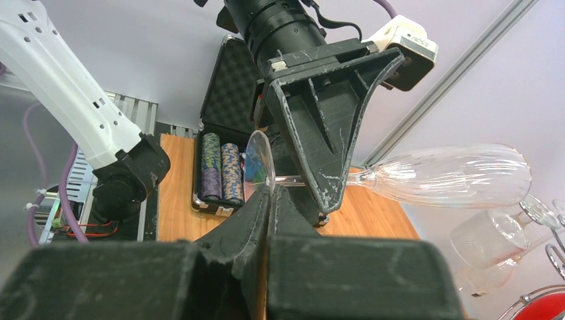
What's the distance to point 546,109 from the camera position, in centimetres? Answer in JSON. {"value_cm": 63.0}
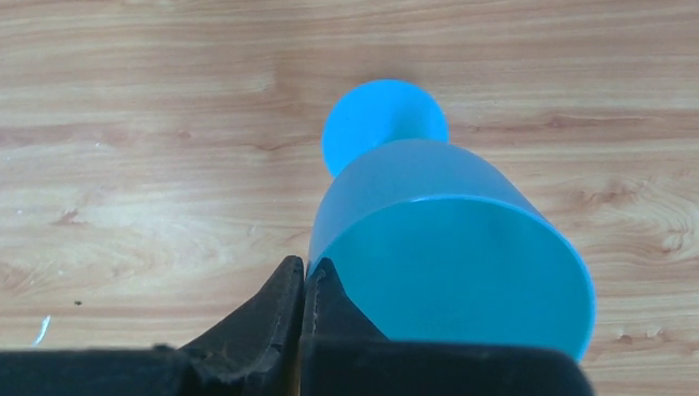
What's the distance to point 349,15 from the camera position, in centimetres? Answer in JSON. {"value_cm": 31.2}
